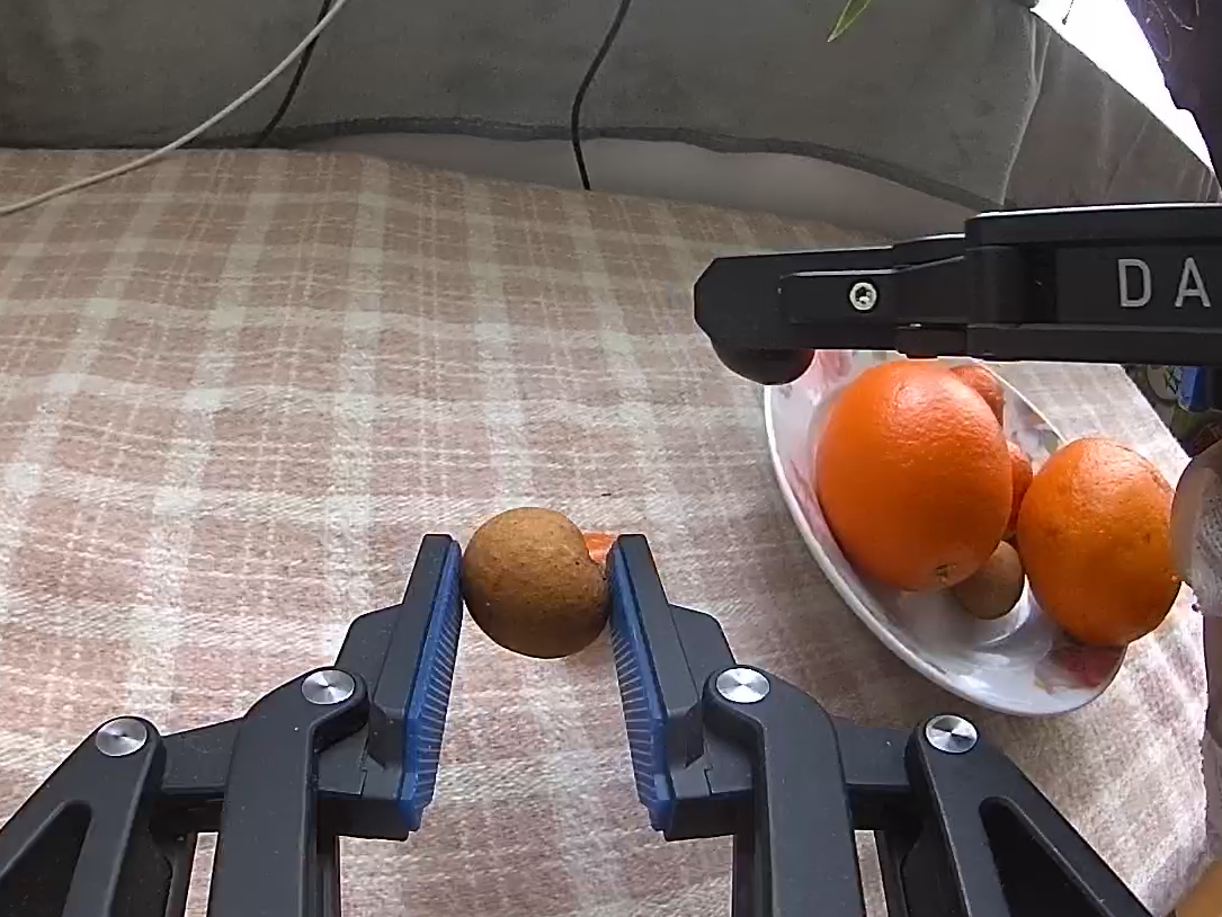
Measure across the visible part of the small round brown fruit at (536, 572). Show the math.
True size ≈ 2.7 cm
Edge pixels: (530, 657), (541, 506)
Size in the image = sqrt((541 - 530)^2 + (657 - 506)^2) = 151 px
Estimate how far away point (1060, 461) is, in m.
0.181
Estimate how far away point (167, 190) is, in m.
0.268
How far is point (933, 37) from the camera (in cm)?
32.5
